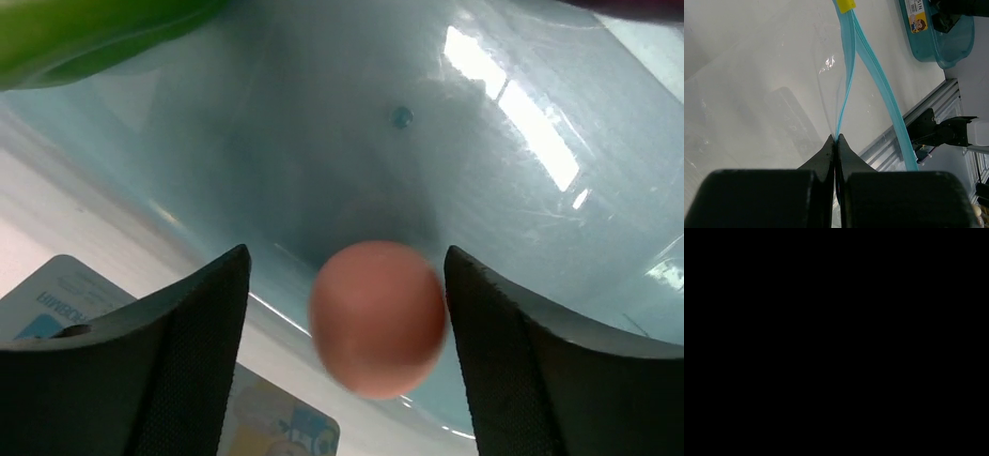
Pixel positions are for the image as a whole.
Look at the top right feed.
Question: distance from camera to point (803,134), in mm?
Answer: 352 millimetres.

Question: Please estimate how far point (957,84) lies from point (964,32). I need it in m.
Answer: Roughly 0.203 metres in a straight line.

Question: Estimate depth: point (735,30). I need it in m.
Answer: About 0.280 metres.

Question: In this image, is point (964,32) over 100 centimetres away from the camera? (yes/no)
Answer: No

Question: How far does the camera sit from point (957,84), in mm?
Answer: 688 millimetres.

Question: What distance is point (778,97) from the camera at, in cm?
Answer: It's 32.2 centimetres away.

